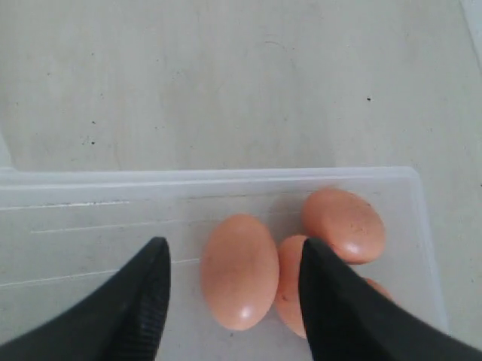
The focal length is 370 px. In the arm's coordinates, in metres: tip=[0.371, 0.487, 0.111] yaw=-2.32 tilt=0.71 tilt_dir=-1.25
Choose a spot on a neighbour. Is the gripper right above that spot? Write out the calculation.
Neighbour: pixel (343, 224)
Going straight down, the gripper lands at: (164, 260)
Offset right in the picture ≈ 0.091 m
Offset up in the picture ≈ 0.021 m
Picture right, in the arm's axes = (cos(yaw), sin(yaw)) = (cos(-2.32), sin(-2.32)) = (-0.681, -0.732)
Picture up, in the arm's axes = (-sin(yaw), cos(yaw)) = (0.732, -0.681)
Move = offset right × picture right + offset up × picture up = 0.091 × (-0.681, -0.732) + 0.021 × (0.732, -0.681) = (-0.047, -0.081) m
New position = tip + move = (0.371, 0.487) + (-0.047, -0.081) = (0.324, 0.406) m
Length of the move = √((-0.047)² + (-0.081)²) = 0.094 m
Lined up (within 0.02 m)? 0.094 ≥ 0.02, so no
